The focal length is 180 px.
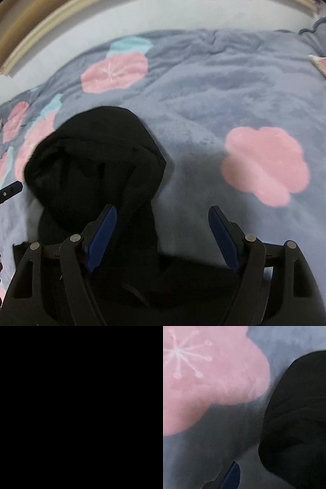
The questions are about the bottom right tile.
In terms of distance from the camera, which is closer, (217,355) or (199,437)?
(199,437)

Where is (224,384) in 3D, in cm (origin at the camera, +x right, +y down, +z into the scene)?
(-2.3, -2.5, 20.5)

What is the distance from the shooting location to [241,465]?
0.559ft

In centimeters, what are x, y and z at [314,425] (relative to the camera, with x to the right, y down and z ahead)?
(6.1, 1.6, 15.4)

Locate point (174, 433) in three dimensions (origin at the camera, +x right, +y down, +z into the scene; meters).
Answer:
(-0.072, 0.025, 0.177)

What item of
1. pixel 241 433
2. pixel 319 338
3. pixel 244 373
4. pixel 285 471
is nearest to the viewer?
pixel 285 471

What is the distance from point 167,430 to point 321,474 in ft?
0.507

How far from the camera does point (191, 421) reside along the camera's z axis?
184 mm

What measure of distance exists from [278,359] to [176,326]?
0.158m

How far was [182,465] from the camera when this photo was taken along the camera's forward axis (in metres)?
0.165

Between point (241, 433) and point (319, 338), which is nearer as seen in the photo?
point (241, 433)

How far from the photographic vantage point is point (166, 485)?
0.157 m

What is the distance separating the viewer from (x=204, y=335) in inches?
9.20

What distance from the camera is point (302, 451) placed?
154 mm

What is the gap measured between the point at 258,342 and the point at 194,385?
101mm

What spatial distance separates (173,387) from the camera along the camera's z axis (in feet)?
0.651

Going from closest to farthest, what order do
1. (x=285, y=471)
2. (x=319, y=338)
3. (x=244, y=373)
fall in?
(x=285, y=471) → (x=244, y=373) → (x=319, y=338)

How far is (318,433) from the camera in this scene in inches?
6.01

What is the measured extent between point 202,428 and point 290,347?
0.156m

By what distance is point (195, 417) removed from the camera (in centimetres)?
18.6

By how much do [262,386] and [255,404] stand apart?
24mm

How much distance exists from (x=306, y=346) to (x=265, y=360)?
7.2 cm

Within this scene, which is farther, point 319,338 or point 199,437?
point 319,338
